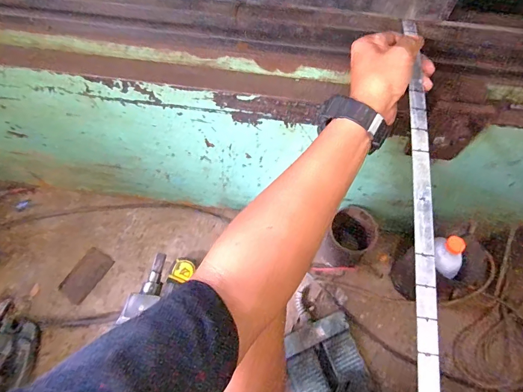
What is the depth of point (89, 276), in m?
0.863
